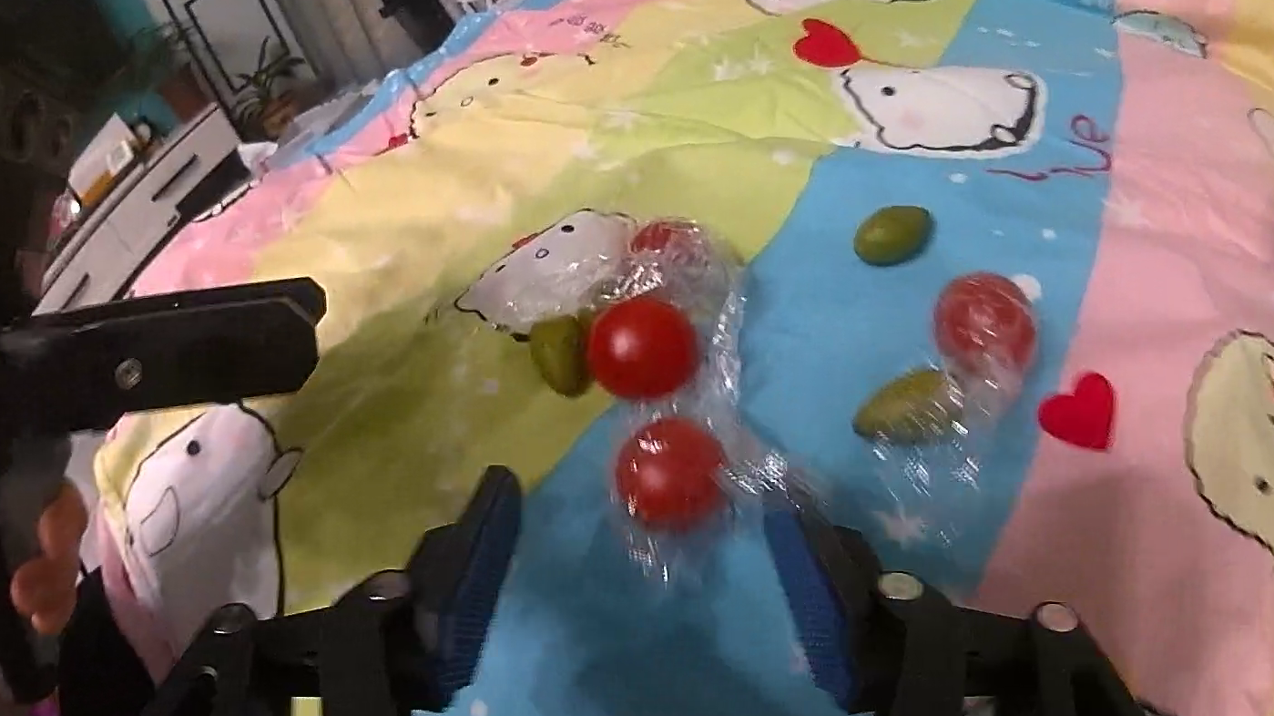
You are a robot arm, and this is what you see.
The depth at the green fruit is 18.0 cm.
The real-world width of the bare tomato is close to 3.4 cm.
The distance of the bare tomato @ (644,347) from the green fruit @ (561,355) is about 3.3 cm.
